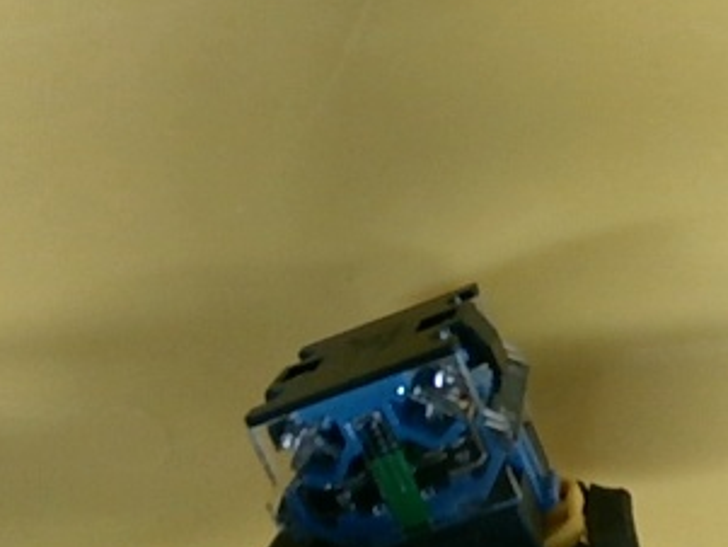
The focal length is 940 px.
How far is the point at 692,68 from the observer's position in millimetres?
145

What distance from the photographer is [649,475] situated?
18.4 centimetres

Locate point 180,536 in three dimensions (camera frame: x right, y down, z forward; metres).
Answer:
(-0.038, 0.055, 0.211)

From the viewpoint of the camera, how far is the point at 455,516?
0.440 ft

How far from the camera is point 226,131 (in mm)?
165

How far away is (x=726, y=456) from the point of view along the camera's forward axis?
0.18m

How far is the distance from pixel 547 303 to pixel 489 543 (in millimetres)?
52

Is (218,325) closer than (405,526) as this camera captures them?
No

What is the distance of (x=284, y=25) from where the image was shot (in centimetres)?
15.4

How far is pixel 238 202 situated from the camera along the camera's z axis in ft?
0.56

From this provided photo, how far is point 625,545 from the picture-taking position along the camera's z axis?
0.14 metres

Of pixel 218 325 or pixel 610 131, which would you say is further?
pixel 218 325

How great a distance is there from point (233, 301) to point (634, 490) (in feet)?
0.29

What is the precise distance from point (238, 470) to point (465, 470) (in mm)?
78

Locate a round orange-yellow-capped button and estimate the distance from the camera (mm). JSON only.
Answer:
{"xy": [400, 480], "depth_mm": 135}

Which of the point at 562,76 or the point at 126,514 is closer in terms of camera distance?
the point at 562,76

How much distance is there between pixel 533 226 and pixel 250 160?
0.166 ft

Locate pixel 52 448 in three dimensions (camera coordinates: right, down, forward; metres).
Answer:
(-0.062, 0.035, 0.205)
